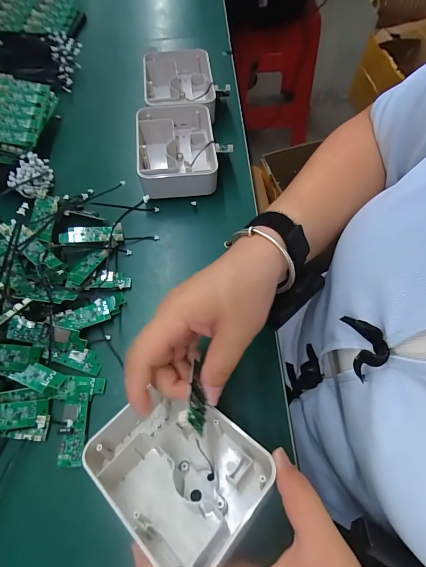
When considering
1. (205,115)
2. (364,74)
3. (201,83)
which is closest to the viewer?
(205,115)

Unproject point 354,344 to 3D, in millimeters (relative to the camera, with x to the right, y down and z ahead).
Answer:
(107, 46, 236)

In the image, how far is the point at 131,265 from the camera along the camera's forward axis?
37.5 cm

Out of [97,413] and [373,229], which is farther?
[97,413]

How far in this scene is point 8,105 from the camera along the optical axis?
419 millimetres

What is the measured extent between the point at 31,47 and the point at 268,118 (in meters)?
0.951

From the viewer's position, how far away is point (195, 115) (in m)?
0.435

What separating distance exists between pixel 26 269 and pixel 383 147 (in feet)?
1.235

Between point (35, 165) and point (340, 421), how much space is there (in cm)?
43.9

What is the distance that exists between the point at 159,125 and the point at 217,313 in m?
0.314

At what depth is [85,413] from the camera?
0.300 meters

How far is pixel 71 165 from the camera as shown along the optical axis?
499 mm

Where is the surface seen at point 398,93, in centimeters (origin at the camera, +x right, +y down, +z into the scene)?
(16.5, -16.9, 28.0)

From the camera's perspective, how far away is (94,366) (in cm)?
32.1

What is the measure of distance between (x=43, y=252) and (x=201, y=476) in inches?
10.45

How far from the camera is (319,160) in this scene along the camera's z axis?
0.302 m

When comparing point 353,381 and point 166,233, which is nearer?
point 353,381

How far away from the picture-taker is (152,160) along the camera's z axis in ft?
1.534

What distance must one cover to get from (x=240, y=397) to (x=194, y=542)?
11.8 cm

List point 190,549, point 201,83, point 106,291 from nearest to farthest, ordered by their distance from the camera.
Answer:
point 190,549 → point 106,291 → point 201,83

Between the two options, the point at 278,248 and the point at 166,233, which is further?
the point at 166,233

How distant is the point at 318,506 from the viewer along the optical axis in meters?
0.209

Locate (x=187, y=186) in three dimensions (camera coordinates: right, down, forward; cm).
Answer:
(-3.1, -12.1, 39.2)
